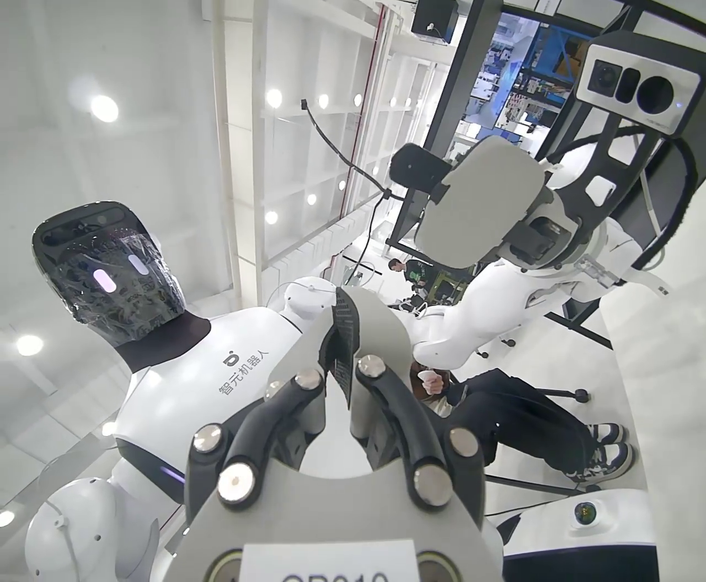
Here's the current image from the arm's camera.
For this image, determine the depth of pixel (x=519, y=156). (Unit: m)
0.117 m

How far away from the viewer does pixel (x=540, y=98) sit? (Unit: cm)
208.7 cm

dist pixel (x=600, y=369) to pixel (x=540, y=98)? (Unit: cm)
225.7 cm

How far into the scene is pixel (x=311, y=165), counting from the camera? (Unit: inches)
153.0 in

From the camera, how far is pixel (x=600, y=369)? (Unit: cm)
101.0 cm

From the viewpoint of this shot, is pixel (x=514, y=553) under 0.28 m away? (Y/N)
N

